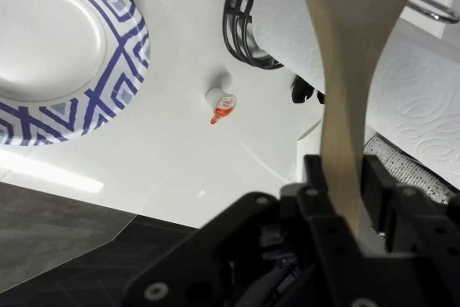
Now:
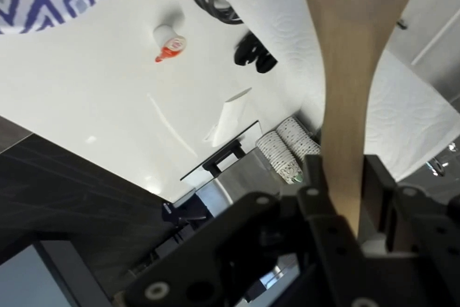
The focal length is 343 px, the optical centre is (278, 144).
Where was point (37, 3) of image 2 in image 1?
[91, 105]
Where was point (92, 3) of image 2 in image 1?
[135, 92]
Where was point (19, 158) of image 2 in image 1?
[145, 222]
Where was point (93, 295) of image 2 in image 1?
out of view
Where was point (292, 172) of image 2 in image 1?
hidden
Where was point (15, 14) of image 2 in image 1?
[75, 120]
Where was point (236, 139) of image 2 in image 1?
hidden
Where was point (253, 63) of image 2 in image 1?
[313, 97]
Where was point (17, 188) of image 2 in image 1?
[149, 249]
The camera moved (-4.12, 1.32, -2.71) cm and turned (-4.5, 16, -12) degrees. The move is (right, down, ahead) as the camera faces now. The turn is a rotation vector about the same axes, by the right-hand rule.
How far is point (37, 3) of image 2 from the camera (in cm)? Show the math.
In image 1: (91, 105)
Lens distortion: small
Corrected for the turn = (91, 105) rotated by (4.5, -16, 12) degrees = (-45, 6)
Parallax in x = -45 − 37 = -82 px
Pixels from centre = -45 − 278 = -323 px
Depth = (focal length × move right − pixels from centre × move ahead) ÷ parallax = (343 × (-4.12) − (-323) × (-2.71)) ÷ (-82) = (-1413.16 − 875.33) ÷ (-82) = -2288.49 ÷ (-82) = 27.9 cm
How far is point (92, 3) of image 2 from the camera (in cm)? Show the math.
In image 1: (135, 92)
Lens distortion: small
Corrected for the turn = (135, 92) rotated by (4.5, -16, 12) degrees = (21, 6)
Parallax in x = 21 − 92 = -71 px
Pixels from centre = 21 − 278 = -257 px
Depth = (focal length × move right − pixels from centre × move ahead) ÷ parallax = (343 × (-4.12) − (-257) × (-2.71)) ÷ (-71) = (-1413.16 − 696.47) ÷ (-71) = -2109.63 ÷ (-71) = 29.7 cm
